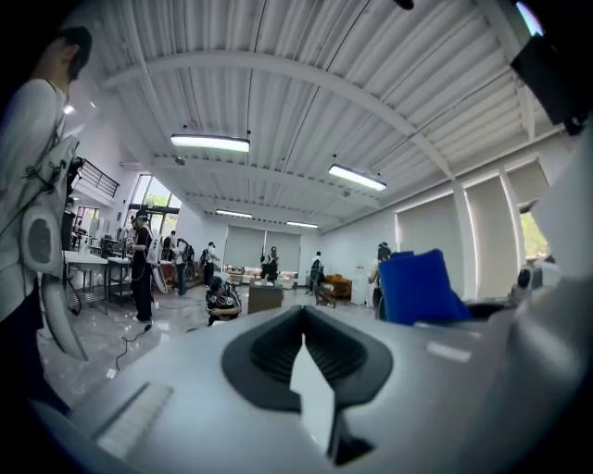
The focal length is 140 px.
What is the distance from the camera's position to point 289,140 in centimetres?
204.1

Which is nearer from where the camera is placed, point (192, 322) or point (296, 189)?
point (192, 322)

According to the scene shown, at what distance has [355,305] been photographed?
3747 millimetres

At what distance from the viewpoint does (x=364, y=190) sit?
10.988ft

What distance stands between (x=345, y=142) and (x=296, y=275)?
471.1cm

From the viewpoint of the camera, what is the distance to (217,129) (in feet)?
5.593

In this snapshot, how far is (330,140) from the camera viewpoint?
198.6cm

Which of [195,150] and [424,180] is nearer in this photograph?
[195,150]

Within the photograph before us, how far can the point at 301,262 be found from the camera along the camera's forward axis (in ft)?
17.895

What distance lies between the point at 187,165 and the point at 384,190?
465.4cm

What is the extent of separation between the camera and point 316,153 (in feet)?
7.558

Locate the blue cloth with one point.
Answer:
(419, 287)

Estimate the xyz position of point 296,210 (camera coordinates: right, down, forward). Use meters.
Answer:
(-0.124, -0.965, 5.012)

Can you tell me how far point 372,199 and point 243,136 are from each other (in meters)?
3.470

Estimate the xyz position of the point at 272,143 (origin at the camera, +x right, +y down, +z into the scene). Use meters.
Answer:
(-0.469, -1.609, 2.103)

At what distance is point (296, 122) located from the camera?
5.557 ft

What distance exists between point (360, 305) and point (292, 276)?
2701mm

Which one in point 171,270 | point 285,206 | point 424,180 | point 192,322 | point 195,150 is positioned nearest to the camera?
point 192,322
